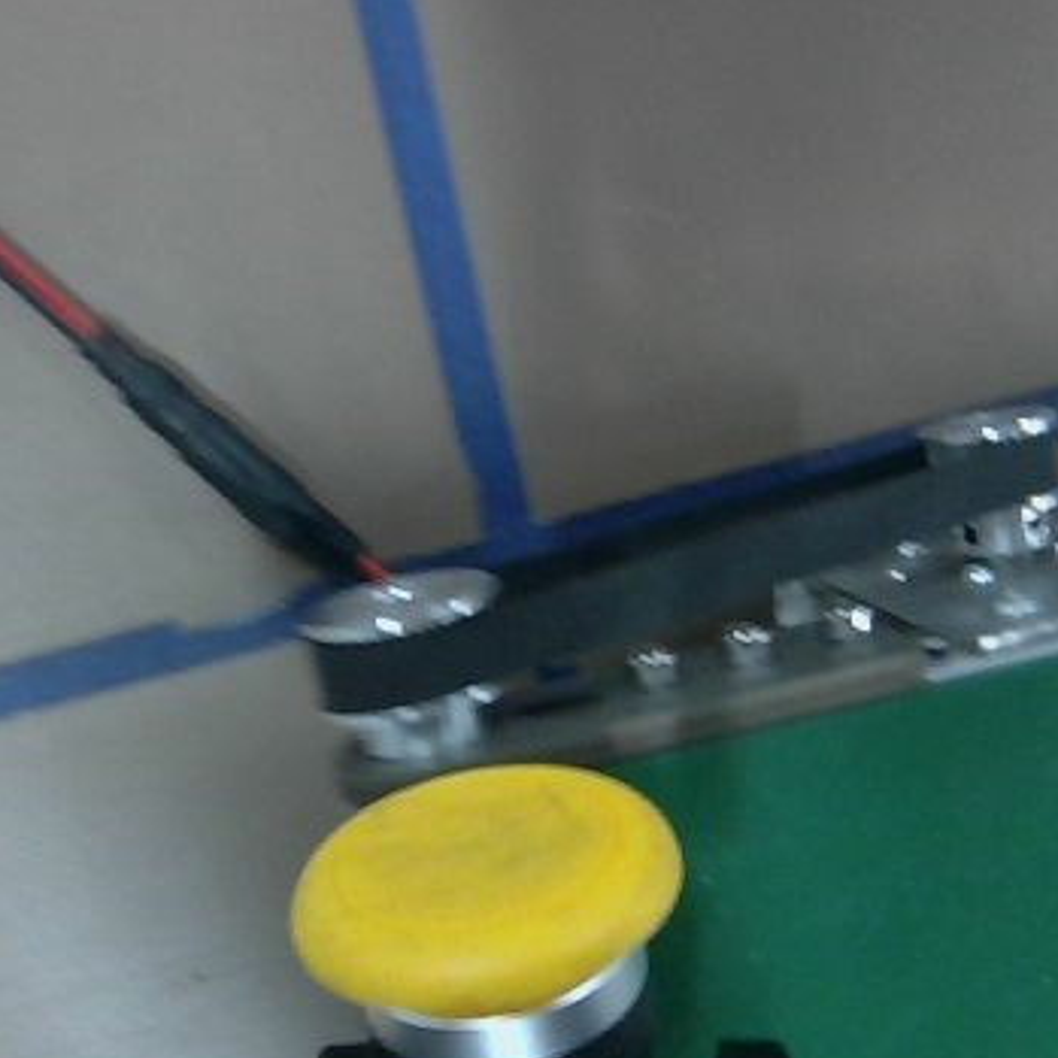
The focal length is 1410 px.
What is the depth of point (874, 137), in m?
0.25
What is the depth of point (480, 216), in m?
0.25
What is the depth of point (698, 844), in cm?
19.7
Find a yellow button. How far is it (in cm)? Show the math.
Position in the image: (480, 892)
Edge pixels: (293, 914), (681, 869)
Span in the image = √((681 - 293)² + (914 - 869)²) = 391 px
True span ≈ 3.9 cm
Depth = focal length · true span / span in the image = 1410 · 3.9 / 391 = 14.1 cm
